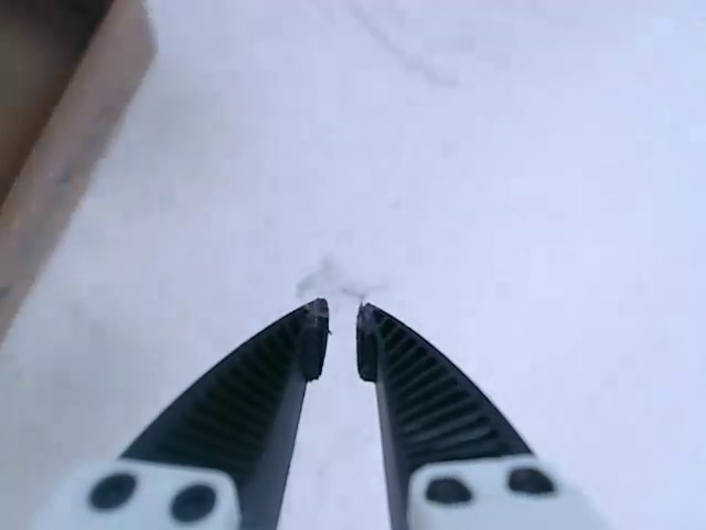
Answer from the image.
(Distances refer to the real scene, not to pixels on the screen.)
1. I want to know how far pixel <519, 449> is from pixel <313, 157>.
Approx. 16.7 cm
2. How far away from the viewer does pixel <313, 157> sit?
Approx. 22.3 cm
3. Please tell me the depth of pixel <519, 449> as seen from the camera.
Approx. 8.5 cm
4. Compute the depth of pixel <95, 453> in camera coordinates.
Approx. 20.8 cm
